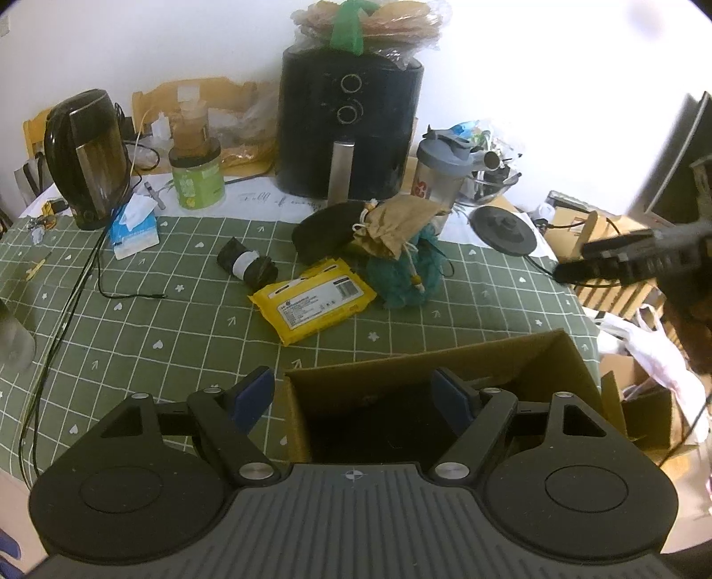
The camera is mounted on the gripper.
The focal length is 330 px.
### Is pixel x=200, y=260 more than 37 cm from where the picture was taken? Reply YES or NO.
YES

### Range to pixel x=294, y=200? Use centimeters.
I'd estimate 59.1 cm.

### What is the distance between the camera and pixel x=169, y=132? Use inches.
25.1 in or so.

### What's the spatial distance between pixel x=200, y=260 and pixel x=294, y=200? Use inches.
About 8.4 in.

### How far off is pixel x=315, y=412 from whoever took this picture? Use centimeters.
Depth: 25.8 cm.

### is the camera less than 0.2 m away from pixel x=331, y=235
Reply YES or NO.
NO

